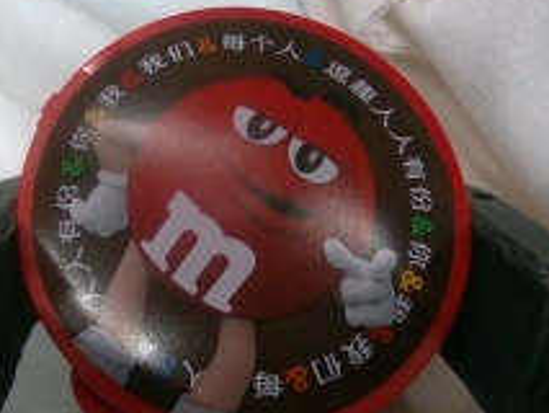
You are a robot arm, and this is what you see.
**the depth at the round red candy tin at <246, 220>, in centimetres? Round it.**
8

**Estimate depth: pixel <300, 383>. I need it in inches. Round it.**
3

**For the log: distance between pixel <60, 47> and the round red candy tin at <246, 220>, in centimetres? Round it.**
11

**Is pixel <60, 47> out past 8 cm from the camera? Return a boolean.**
True

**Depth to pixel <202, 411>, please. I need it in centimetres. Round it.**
8

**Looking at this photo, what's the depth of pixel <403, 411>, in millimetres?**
127

